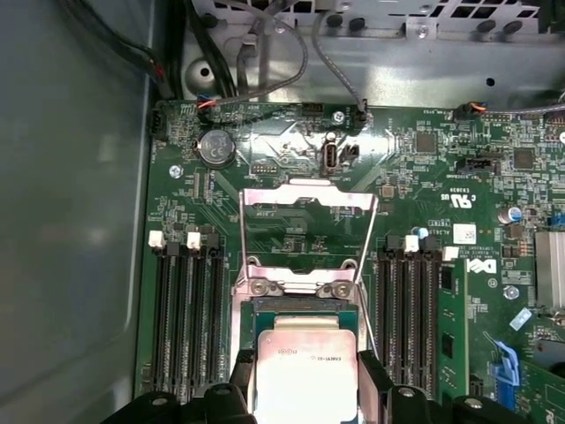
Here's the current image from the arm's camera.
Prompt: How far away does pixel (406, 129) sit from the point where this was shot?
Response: 20.9 centimeters

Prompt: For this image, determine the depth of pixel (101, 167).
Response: 15.9 centimeters

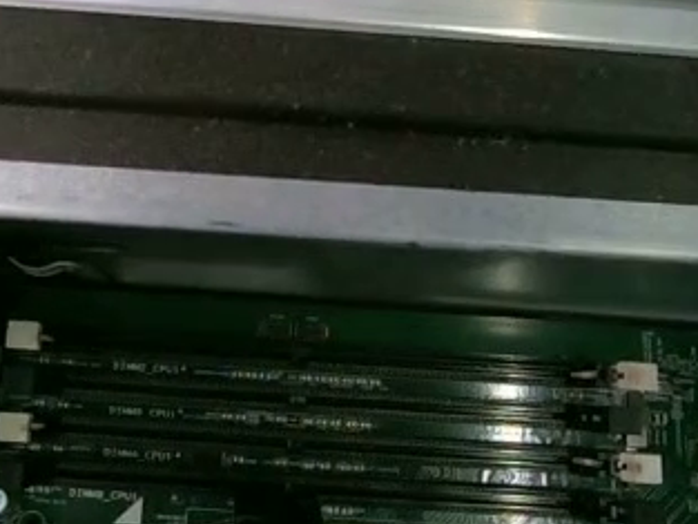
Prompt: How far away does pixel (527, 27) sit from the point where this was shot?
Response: 27.0 centimeters

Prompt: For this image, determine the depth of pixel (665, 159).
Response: 8.2 centimeters

